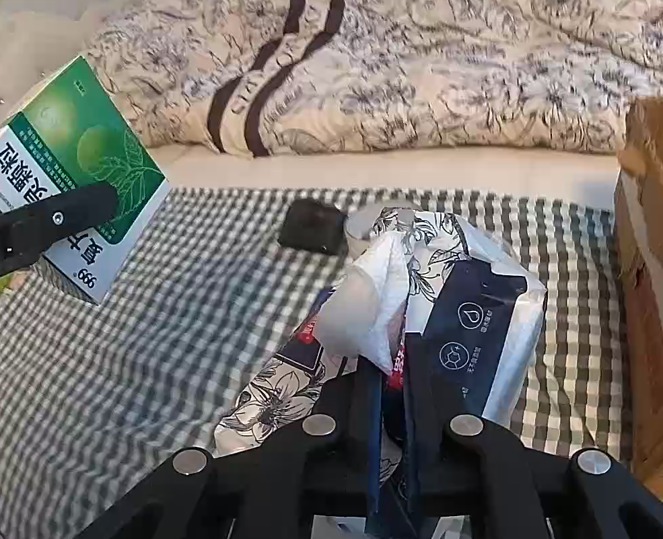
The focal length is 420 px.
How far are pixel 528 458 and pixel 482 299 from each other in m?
0.075

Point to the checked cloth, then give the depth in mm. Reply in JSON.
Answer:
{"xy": [134, 389], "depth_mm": 366}

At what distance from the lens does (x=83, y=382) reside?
15.21 inches

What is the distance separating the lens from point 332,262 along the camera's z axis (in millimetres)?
431

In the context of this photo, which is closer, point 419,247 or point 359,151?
point 419,247

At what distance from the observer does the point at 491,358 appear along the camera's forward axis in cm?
12.5

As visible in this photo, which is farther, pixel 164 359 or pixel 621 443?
pixel 164 359

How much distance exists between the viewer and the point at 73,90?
5.85 inches

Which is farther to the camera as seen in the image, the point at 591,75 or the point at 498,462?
the point at 591,75

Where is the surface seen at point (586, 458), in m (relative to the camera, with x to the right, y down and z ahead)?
(0.046, 0.037, 0.061)

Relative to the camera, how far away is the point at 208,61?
828mm

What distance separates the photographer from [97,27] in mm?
843

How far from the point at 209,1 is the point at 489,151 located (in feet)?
2.528

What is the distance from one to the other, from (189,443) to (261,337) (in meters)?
0.119

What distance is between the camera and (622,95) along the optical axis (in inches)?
16.16

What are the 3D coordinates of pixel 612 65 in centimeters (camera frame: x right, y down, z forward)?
(39.3, -28.8, 43.9)

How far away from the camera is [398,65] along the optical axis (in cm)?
62.7

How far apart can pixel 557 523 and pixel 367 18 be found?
0.952 metres

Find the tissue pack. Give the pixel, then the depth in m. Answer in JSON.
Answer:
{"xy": [443, 322], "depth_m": 0.130}
